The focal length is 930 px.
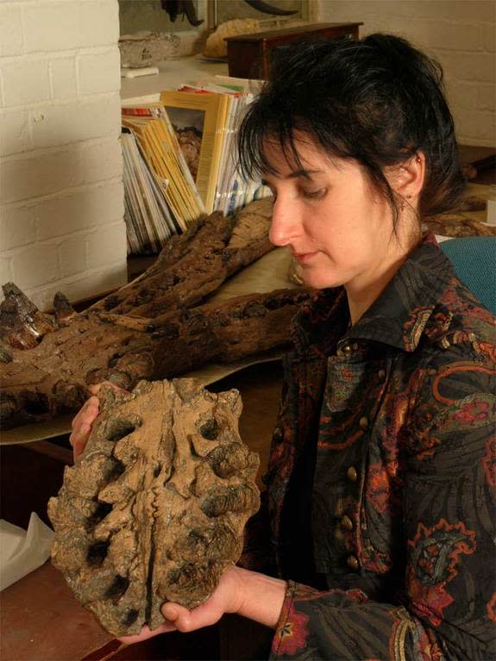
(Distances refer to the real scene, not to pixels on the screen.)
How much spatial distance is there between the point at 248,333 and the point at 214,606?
40.9 inches

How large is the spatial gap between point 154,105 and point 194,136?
0.15m

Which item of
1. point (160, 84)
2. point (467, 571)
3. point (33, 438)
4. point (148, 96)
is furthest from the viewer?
point (160, 84)

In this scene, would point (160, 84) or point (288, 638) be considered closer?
point (288, 638)

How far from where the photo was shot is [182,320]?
77.5 inches

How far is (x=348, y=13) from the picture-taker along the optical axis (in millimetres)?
4242

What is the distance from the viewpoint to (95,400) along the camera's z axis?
129cm

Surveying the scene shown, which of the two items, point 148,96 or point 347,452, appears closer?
point 347,452

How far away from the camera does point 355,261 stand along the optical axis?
1.21 m

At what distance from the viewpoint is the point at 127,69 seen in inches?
142

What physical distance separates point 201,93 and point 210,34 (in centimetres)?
133

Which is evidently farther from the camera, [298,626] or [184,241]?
[184,241]

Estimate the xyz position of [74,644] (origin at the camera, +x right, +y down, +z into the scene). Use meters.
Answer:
(-0.26, 0.48, 1.42)

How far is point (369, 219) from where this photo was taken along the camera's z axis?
119 cm

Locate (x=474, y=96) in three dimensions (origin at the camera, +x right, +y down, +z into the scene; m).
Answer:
(0.97, -1.00, 4.00)

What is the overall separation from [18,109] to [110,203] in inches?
15.6

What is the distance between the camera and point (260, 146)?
122 centimetres

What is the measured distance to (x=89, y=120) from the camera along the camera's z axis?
7.53ft

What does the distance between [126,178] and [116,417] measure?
61.8 inches

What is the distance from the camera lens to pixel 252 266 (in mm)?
2559

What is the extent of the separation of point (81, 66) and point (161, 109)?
2.00 feet

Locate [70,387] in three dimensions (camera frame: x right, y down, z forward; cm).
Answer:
(-34, 11, 176)

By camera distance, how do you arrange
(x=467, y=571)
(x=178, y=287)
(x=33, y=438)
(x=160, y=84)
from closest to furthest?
(x=467, y=571)
(x=33, y=438)
(x=178, y=287)
(x=160, y=84)
